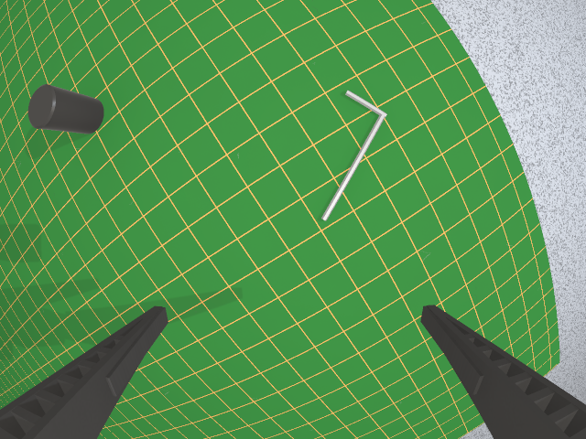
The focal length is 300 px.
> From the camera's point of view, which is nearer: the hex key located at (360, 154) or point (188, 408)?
The hex key located at (360, 154).
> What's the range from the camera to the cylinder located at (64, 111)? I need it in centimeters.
Roughly 11.2 cm.
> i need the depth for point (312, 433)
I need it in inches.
Roughly 7.5 in.
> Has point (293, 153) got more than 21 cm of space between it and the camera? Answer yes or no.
No.
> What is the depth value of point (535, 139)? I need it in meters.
Roughly 0.838 m.
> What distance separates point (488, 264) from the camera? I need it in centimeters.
Roughly 16.6 cm.
